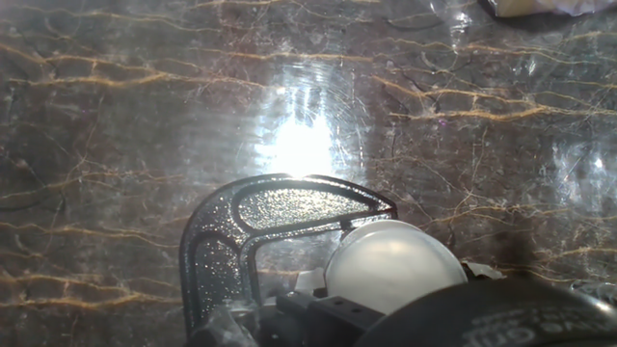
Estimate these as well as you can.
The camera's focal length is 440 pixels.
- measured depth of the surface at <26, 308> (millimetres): 284
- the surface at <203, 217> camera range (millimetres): 273
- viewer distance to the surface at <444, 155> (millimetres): 294
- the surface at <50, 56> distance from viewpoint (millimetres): 297
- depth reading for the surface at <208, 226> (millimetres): 273
